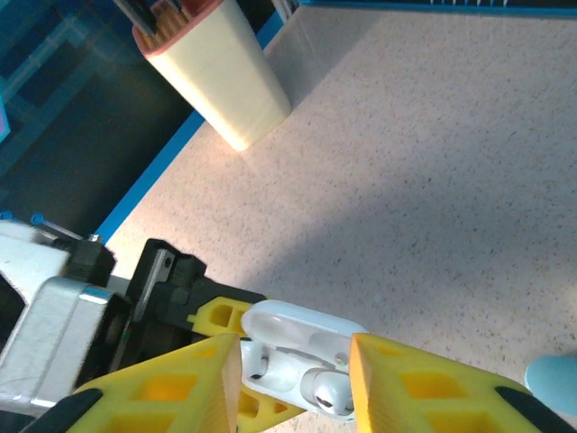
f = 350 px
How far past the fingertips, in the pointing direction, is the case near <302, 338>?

~1.7 in

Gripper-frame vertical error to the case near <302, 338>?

1.5 in down

